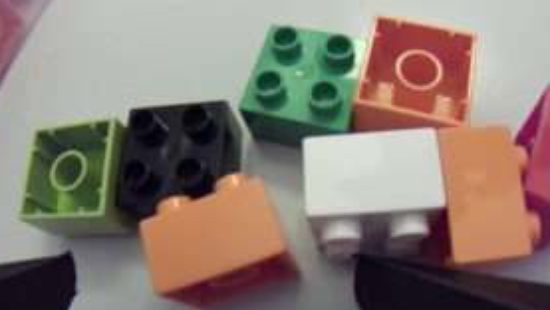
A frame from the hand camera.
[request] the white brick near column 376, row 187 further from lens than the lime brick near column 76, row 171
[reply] No
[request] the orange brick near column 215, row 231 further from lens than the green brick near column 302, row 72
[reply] No
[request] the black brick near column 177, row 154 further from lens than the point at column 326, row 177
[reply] Yes
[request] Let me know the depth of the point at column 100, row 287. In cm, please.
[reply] The point at column 100, row 287 sits about 13.1 centimeters away.
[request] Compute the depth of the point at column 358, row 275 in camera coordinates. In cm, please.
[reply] 11.4 centimeters from the camera.
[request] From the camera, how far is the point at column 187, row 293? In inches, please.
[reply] Around 4.2 inches.
